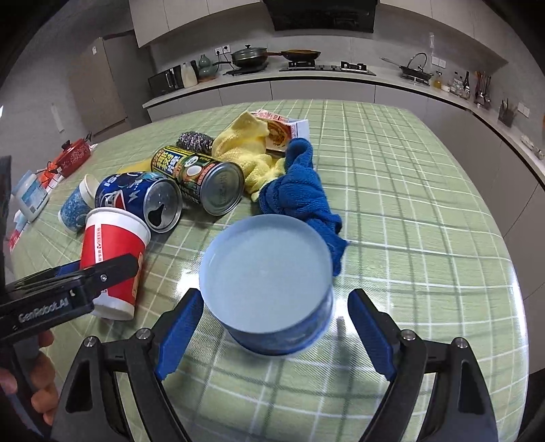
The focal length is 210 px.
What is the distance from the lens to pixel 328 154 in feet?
0.85

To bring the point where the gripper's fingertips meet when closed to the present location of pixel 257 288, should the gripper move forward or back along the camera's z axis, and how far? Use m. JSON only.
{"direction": "back", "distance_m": 0.032}

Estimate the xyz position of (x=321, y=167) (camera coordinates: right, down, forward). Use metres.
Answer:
(0.058, -0.082, 0.240)

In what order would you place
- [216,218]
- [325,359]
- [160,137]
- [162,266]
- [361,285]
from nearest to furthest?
[325,359] < [361,285] < [162,266] < [216,218] < [160,137]

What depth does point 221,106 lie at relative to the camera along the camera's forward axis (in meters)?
0.48

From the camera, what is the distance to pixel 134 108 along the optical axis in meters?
1.57

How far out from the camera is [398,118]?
0.34 meters

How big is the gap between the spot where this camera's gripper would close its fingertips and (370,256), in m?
0.08

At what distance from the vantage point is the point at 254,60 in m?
1.32

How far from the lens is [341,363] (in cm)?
10.9

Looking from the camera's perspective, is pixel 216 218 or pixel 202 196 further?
pixel 216 218

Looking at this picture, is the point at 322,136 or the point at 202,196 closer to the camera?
the point at 202,196

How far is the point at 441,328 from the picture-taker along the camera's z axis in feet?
0.35

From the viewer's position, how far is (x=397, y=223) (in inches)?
6.80

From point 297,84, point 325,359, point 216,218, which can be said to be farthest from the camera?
point 297,84

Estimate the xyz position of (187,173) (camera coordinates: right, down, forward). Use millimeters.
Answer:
(-82, -58, 180)

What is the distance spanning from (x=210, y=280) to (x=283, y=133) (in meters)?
0.19

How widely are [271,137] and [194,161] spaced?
0.10 meters

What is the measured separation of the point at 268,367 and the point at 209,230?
0.441ft

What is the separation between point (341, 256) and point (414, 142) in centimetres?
28.7

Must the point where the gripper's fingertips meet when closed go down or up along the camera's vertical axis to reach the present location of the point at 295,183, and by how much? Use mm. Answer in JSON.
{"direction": "up", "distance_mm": 74}

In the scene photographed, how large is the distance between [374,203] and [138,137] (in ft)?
2.02

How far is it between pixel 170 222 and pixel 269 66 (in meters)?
2.03

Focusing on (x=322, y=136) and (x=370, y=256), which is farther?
(x=322, y=136)

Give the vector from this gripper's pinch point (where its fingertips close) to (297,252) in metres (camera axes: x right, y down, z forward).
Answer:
(0.011, -0.027, -0.024)

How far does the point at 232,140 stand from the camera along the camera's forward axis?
0.667 feet

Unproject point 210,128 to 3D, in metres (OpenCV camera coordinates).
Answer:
(-0.131, -0.217, 0.377)
